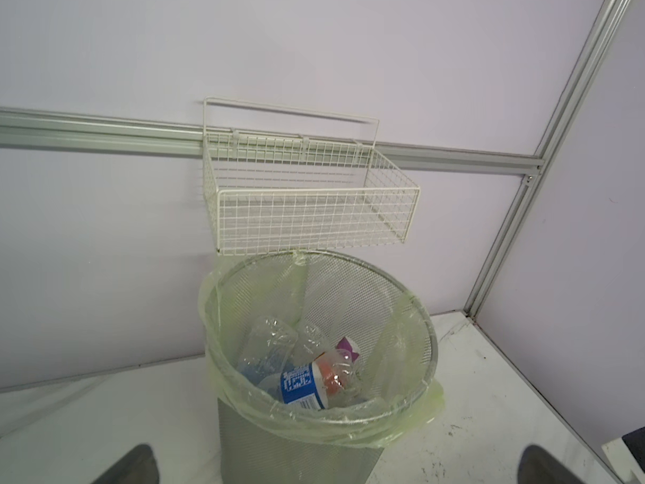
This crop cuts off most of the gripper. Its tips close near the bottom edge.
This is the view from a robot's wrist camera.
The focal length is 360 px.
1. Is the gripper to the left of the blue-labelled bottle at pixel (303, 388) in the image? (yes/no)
No.
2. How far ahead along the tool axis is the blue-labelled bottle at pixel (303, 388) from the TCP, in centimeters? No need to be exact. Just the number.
25
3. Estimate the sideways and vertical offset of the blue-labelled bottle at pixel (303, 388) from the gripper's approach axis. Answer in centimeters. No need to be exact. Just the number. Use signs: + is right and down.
(-4, 22)
